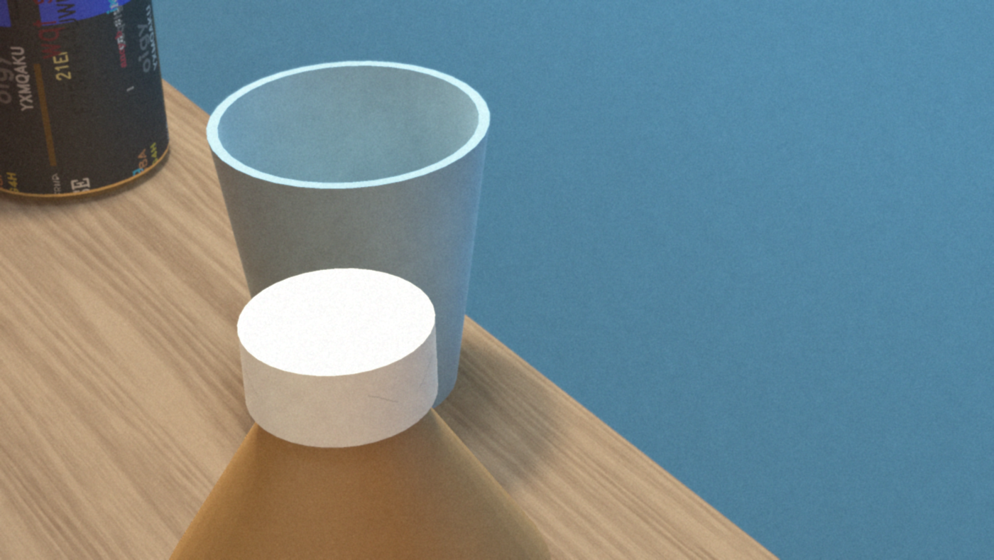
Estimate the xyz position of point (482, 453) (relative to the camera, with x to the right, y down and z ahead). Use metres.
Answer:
(-0.004, 0.050, 0.528)

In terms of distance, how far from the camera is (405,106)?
55.0 centimetres

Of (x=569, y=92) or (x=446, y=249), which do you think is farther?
(x=569, y=92)

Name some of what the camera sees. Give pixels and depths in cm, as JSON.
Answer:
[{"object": "cup", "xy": [353, 146], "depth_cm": 55.9}]

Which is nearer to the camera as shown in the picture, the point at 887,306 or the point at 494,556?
the point at 494,556

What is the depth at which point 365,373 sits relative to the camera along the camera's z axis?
0.264 meters

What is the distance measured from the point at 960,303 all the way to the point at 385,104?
32.1 cm

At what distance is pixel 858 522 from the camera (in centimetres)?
87.5

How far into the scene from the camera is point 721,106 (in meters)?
0.861

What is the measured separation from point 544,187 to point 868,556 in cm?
27.9

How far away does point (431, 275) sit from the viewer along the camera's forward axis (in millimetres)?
512

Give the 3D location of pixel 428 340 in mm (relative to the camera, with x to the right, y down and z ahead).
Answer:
(-10, 9, 272)

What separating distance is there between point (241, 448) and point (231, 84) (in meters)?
1.077

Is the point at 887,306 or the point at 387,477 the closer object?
the point at 387,477

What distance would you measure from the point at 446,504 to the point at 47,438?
0.285 metres

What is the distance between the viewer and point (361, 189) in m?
0.483

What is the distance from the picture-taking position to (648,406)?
3.280 ft

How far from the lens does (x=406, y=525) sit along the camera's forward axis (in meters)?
0.277
